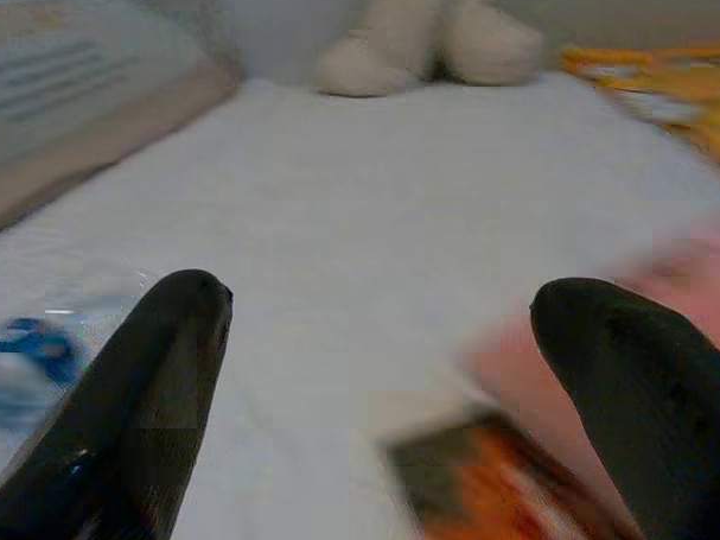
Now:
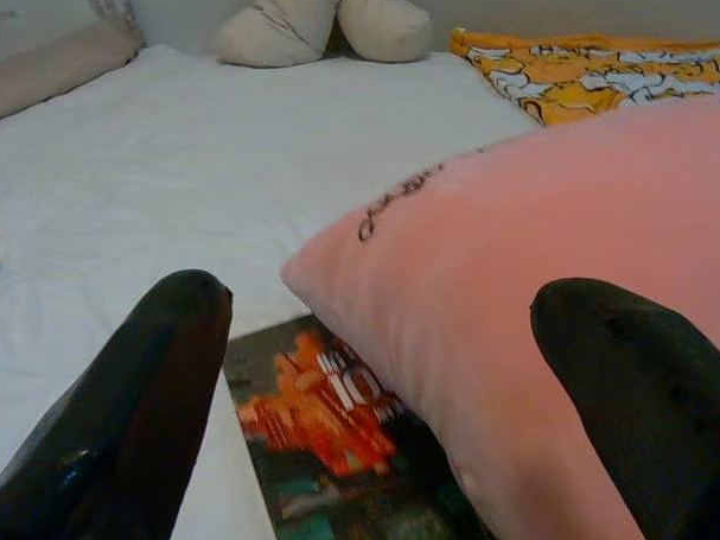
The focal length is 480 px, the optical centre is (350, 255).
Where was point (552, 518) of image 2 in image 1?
out of view
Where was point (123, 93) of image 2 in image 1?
[230, 130]
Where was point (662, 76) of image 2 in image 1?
out of view
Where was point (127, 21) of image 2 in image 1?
[229, 57]
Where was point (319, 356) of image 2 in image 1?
[514, 473]
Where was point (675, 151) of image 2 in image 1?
out of view
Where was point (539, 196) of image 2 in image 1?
out of view
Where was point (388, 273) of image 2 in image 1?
hidden
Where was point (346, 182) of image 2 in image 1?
[484, 229]
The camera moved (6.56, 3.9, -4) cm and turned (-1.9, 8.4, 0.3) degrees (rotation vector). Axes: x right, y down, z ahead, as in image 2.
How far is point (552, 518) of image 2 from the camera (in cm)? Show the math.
Match in image 1: out of view, so can't triangulate
Estimated depth ≈ 13.8 cm
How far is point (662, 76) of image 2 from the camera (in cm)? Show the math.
Match in image 1: out of view, so can't triangulate
Estimated depth ≈ 86.3 cm
